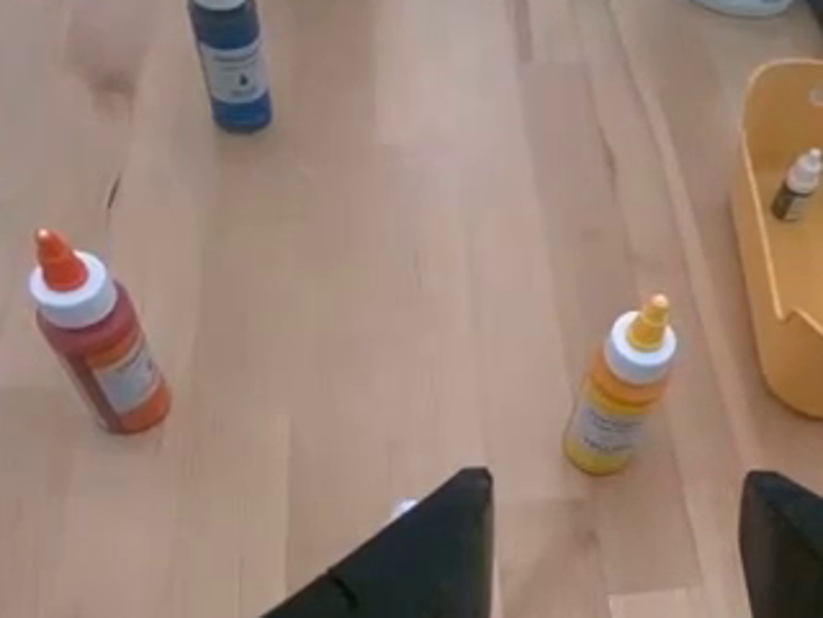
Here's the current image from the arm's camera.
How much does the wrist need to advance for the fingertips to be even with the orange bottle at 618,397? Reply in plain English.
Looking down the gripper's axis, the fingertips are behind the orange bottle at 618,397 by 23 cm.
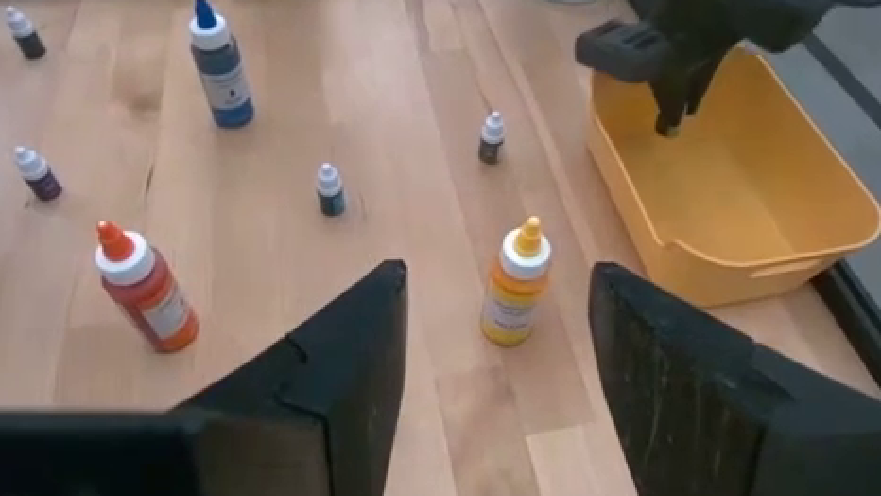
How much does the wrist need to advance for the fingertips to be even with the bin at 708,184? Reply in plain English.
Looking down the gripper's axis, the fingertips are behind the bin at 708,184 by 38 cm.
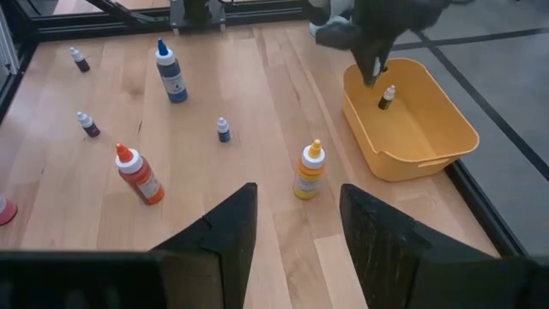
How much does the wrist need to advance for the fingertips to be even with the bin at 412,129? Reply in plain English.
Looking down the gripper's axis, the fingertips are behind the bin at 412,129 by 37 cm.
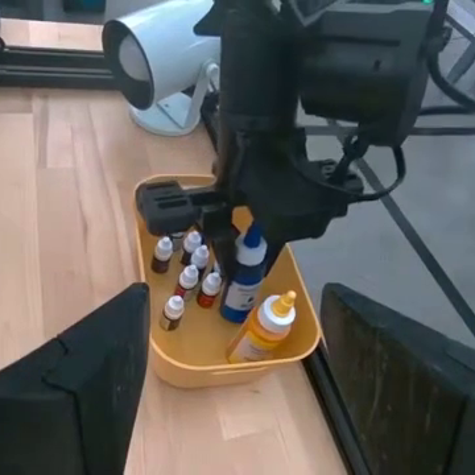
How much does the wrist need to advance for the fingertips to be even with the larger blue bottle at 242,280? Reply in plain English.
Looking down the gripper's axis, the fingertips are behind the larger blue bottle at 242,280 by 25 cm.
